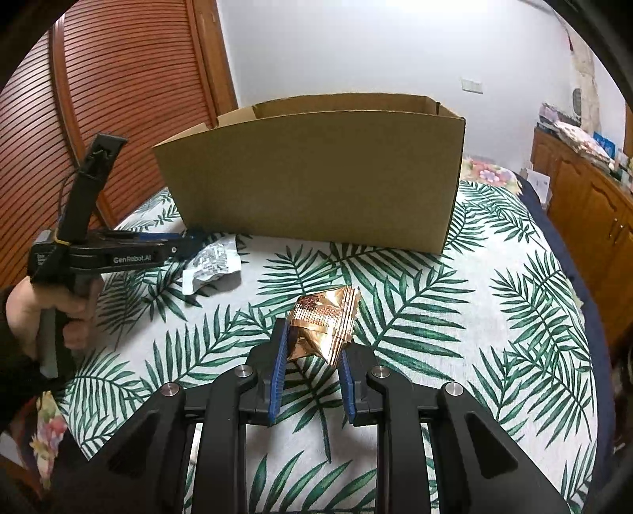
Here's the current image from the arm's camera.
The nearer to the camera, of the point at (230, 255) and the point at (311, 123), is the point at (311, 123).
In the real scene, the point at (506, 281) and the point at (170, 268) are separated by 0.34 metres, point to point.
Of the two, the point at (247, 316) and the point at (170, 268), the one nearest the camera is the point at (247, 316).
Between the point at (216, 152) and the point at (257, 391), the one lying at greater depth is the point at (216, 152).
The camera is separated from the point at (506, 281) by 0.16 metres.
